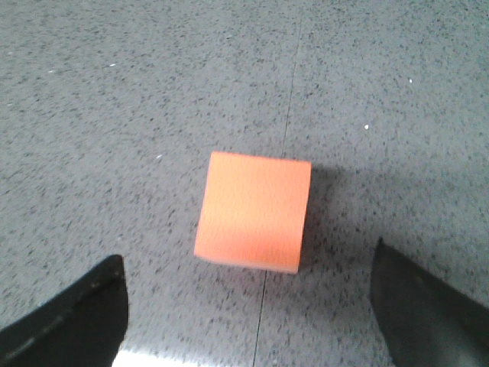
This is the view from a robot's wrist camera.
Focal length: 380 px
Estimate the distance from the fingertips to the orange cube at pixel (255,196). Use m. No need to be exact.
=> Roughly 0.10 meters.
